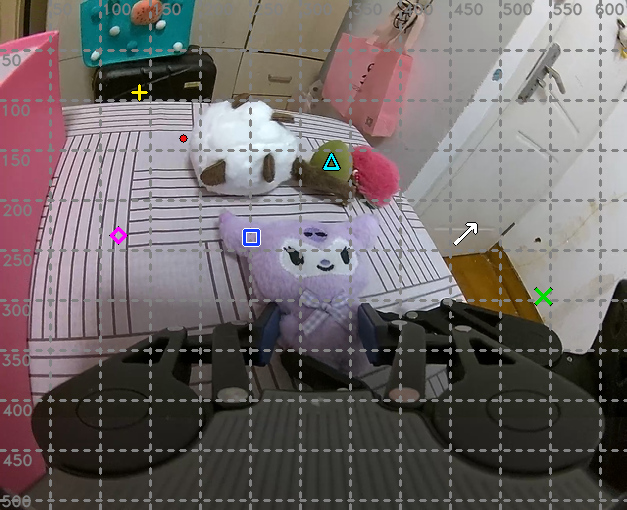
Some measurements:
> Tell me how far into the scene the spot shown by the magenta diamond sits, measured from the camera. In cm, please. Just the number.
16.0
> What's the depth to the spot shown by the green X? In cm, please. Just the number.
117.2
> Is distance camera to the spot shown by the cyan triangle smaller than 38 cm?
Yes.
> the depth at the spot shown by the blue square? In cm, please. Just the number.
17.0
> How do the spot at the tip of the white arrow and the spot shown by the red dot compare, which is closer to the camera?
spot shown by the red dot
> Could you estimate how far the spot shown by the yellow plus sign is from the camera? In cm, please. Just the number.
56.6
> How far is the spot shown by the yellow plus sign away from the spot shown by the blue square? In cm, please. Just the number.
68.0
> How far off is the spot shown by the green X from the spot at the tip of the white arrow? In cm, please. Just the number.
62.4
